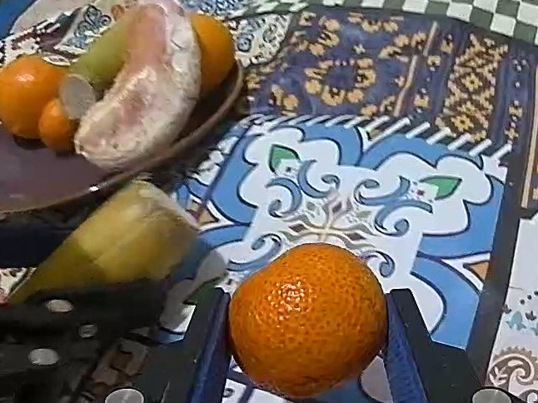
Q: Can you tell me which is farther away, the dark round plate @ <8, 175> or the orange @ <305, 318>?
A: dark round plate
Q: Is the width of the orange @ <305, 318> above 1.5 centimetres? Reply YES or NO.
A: YES.
